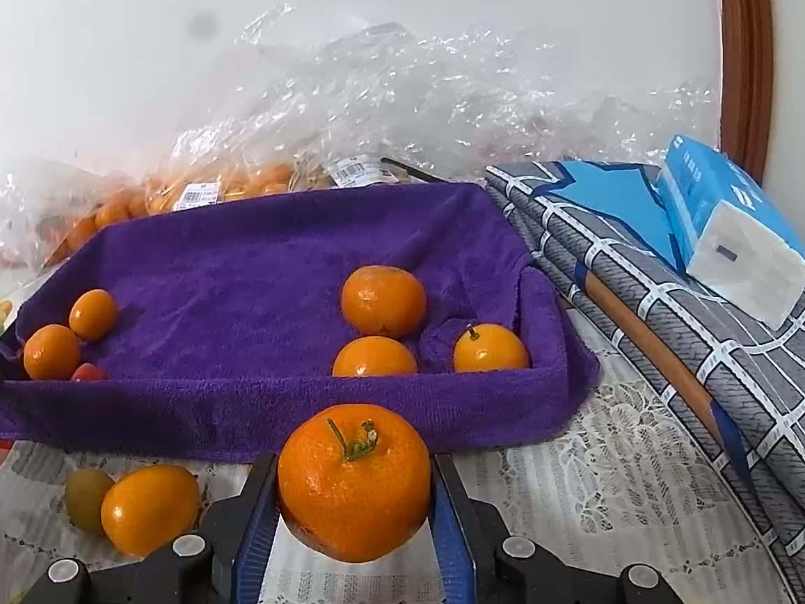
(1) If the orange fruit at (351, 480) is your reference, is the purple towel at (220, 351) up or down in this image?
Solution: Up
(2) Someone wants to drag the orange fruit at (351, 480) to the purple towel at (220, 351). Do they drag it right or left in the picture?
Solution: Left
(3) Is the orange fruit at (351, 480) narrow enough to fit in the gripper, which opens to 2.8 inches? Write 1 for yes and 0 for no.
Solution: 1
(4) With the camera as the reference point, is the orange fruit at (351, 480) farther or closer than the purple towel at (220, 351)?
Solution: Closer
